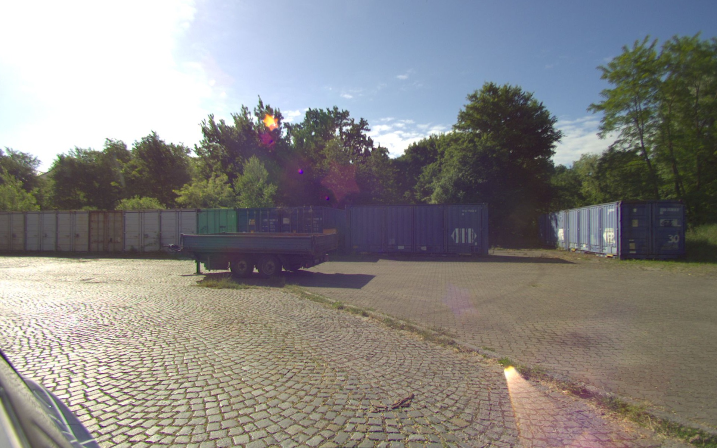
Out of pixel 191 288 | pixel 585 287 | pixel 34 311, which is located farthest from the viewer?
pixel 191 288

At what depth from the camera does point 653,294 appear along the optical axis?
8.00 metres

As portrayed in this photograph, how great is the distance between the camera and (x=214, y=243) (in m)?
12.0

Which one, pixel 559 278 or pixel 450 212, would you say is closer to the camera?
pixel 559 278

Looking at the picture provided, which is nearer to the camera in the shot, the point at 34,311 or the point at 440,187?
the point at 34,311

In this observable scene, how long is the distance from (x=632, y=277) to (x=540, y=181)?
21626mm

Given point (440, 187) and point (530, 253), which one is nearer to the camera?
point (530, 253)

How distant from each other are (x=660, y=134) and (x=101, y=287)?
38909 mm

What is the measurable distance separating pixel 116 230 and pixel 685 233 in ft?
94.5

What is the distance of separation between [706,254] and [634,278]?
29.6ft

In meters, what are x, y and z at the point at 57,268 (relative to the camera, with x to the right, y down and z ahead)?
(-12.12, 1.83, 15.28)

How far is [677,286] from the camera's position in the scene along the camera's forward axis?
9027 millimetres

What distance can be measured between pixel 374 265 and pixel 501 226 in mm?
21780

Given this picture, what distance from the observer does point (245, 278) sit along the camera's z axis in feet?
39.2

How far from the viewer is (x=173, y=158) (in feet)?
146

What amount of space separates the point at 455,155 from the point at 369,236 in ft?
55.3

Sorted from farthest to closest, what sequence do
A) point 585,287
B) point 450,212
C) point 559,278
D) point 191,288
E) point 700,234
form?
point 700,234 > point 450,212 > point 559,278 > point 191,288 > point 585,287

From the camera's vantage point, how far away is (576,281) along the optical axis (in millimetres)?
9829

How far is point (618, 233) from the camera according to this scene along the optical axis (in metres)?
16.7

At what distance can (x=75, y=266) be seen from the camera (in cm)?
1604

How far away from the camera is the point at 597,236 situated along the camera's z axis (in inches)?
748

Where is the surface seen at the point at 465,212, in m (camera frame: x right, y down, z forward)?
(5.50, -0.49, 18.20)

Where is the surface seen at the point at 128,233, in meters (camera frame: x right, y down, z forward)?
(-13.14, 0.59, 21.79)
